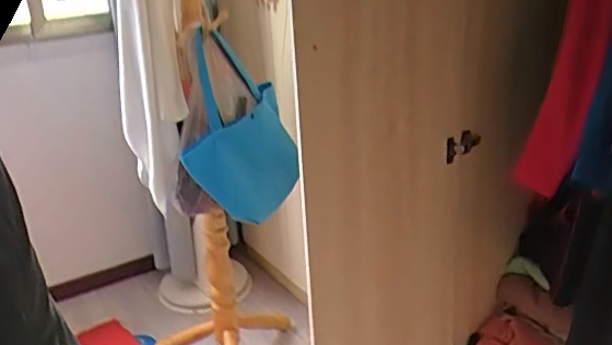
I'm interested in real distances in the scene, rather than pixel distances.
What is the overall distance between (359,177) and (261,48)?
71.3 cm

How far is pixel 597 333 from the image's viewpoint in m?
1.281

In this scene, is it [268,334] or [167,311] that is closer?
[268,334]

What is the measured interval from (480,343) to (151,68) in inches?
38.38

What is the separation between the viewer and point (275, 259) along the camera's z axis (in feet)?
6.591

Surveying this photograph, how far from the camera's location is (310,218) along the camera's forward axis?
1293mm

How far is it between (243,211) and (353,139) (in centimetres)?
35.3

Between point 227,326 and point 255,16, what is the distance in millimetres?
901

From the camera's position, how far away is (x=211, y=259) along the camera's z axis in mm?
1659

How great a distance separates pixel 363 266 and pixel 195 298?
2.925 feet

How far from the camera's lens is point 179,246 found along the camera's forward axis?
2.010m

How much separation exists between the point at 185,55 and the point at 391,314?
753mm

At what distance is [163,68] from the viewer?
57.04 inches

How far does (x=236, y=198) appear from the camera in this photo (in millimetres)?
1422

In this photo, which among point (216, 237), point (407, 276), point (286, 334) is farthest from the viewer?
point (286, 334)

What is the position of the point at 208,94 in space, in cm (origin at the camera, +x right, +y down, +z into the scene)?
(-22.8, -18.2, 146.2)

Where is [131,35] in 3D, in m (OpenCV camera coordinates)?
(-0.391, -0.308, 1.408)

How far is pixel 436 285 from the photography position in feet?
4.716

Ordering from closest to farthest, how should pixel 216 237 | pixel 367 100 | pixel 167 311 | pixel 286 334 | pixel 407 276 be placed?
pixel 367 100, pixel 407 276, pixel 216 237, pixel 286 334, pixel 167 311

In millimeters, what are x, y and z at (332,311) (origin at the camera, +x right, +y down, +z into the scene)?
(57, 295, 1330)

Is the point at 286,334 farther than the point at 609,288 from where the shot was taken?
Yes

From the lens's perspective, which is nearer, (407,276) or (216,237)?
(407,276)

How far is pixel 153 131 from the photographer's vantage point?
1.486 m
